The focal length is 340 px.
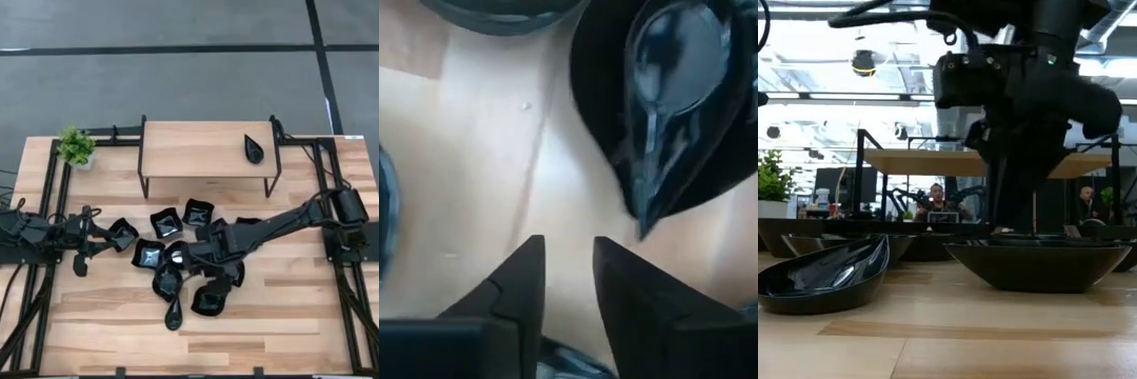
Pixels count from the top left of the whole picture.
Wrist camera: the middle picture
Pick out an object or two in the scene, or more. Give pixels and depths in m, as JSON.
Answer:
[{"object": "teardrop plate", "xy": [712, 134], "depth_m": 0.127}]

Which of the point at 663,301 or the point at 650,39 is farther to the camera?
the point at 650,39

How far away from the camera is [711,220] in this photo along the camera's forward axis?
0.158 meters

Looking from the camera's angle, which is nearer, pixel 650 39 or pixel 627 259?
pixel 627 259

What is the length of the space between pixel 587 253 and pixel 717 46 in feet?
0.299

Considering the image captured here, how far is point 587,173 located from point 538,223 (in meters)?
0.030

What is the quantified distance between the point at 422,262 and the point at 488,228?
0.031m

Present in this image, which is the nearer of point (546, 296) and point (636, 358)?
point (636, 358)

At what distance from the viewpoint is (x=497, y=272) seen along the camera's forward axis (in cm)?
7.7

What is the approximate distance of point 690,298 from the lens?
68 millimetres

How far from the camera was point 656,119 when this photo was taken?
0.119 meters

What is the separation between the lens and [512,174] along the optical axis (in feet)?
0.461

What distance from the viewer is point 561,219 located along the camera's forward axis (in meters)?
0.145

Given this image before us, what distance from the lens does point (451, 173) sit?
0.447 ft

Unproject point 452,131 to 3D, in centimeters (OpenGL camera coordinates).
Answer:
(-4.7, 2.4, -13.5)

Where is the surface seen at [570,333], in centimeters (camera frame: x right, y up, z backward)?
(0.0, -6.4, -15.2)

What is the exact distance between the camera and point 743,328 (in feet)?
0.140

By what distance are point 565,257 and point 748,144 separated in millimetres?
84
